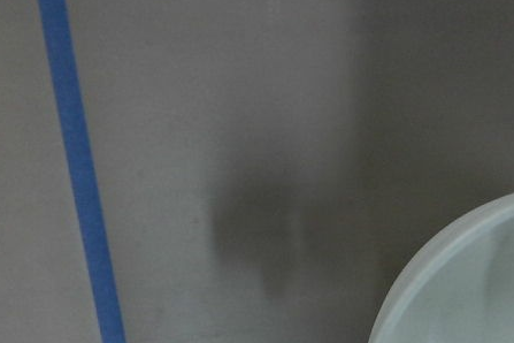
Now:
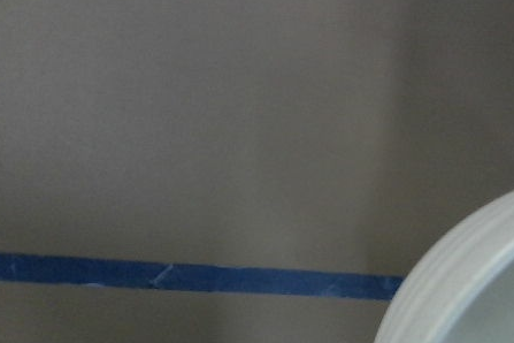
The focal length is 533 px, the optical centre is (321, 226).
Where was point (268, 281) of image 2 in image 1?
out of view
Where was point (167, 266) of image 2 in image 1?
out of view
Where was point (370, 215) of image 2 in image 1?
out of view
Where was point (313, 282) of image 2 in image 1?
out of view
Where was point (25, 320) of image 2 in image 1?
out of view
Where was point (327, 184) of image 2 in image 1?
out of view
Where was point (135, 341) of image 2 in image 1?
out of view
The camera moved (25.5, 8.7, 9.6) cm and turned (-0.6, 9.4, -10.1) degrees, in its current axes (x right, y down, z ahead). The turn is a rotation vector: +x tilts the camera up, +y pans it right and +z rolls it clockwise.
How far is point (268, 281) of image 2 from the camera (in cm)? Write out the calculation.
Match in image 1: out of view, so can't triangulate
Depth by eye: about 19.4 cm
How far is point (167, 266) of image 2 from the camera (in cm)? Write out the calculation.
Match in image 1: out of view, so can't triangulate
Depth by eye: about 18.6 cm
